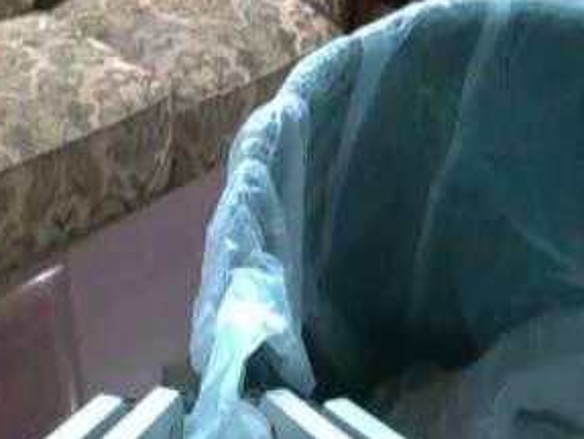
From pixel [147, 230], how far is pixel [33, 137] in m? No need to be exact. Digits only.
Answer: 0.4
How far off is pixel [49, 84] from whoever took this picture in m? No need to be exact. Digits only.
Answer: 1.3
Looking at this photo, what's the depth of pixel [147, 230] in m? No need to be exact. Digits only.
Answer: 0.9
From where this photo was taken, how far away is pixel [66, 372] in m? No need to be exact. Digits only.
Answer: 0.7
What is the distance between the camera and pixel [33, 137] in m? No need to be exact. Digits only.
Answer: 1.2
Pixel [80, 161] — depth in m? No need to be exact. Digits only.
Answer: 1.2
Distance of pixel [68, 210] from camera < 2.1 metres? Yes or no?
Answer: Yes
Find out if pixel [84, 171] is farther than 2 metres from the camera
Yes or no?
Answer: No
